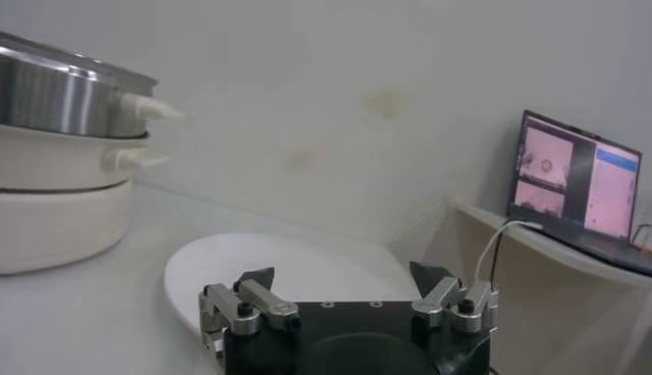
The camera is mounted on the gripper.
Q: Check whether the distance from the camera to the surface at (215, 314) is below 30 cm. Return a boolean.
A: true
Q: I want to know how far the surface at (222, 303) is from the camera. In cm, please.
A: 16.1 cm.
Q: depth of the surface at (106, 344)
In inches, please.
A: I'd say 11.1 in.
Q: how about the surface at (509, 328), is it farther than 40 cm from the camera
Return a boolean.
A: true
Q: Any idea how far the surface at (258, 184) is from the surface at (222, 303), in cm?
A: Estimated: 60.8 cm.
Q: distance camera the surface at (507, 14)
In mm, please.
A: About 766 mm.
